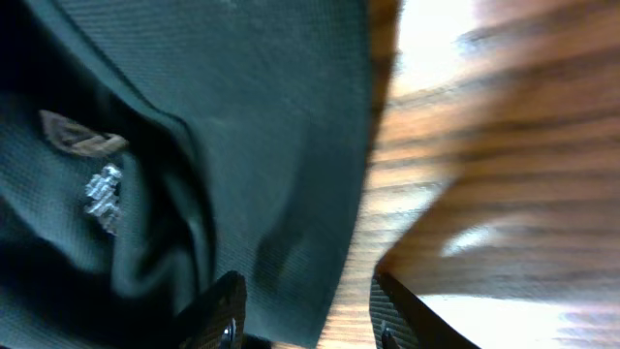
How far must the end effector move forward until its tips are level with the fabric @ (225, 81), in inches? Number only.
0.3

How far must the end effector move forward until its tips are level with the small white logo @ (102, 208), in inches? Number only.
0.5

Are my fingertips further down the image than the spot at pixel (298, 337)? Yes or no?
no

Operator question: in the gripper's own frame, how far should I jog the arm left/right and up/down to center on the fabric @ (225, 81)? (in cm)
2.0 left, 6.0 up

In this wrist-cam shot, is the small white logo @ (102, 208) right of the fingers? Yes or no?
no

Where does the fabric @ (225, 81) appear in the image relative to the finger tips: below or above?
above

